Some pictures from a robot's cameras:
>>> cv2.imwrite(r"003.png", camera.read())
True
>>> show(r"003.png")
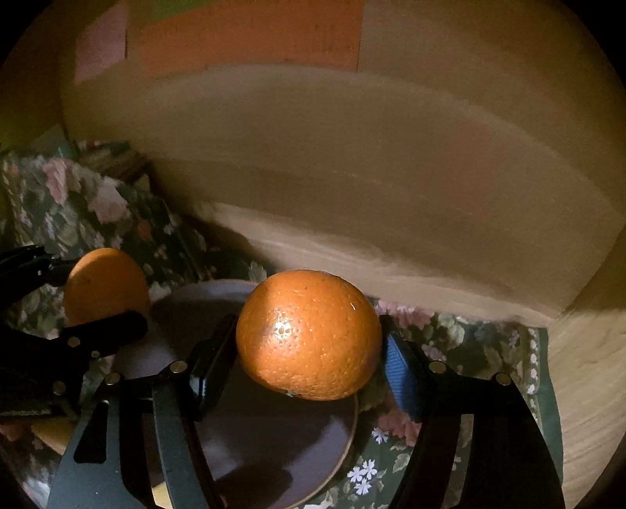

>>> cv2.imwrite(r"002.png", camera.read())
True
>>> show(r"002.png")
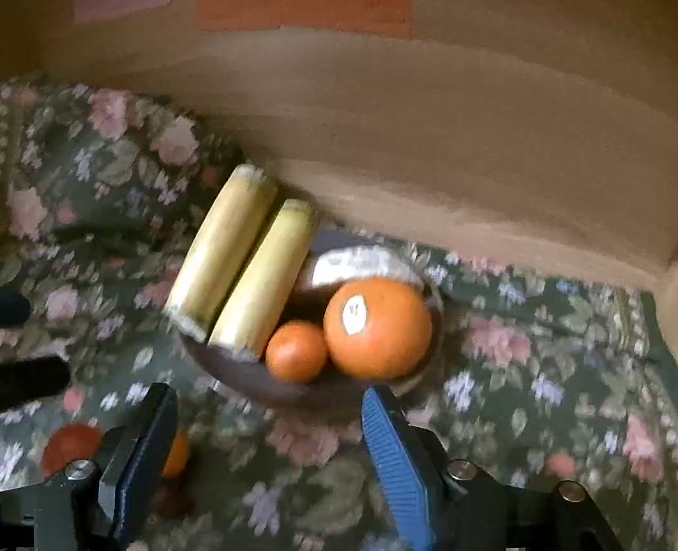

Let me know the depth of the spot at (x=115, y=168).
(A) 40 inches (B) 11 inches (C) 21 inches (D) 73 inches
(B) 11 inches
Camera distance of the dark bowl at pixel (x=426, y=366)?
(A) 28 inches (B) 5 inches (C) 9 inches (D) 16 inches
(C) 9 inches
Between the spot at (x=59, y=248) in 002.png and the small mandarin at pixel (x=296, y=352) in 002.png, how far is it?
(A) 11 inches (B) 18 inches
(A) 11 inches
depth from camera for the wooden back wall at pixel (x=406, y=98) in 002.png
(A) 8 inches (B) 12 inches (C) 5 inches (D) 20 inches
(B) 12 inches
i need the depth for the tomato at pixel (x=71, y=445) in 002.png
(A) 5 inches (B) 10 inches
(A) 5 inches
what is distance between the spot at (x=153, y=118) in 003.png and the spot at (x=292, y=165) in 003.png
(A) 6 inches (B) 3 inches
(A) 6 inches
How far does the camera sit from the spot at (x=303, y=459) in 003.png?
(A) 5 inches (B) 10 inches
(A) 5 inches
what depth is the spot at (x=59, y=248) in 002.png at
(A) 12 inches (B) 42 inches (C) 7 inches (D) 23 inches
(A) 12 inches
